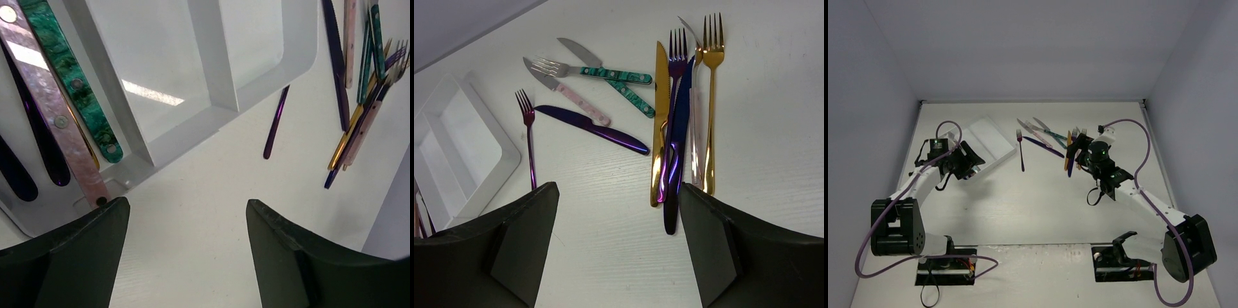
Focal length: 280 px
For alignment with the pink-handled utensil at 46,105, the direction of travel is left.
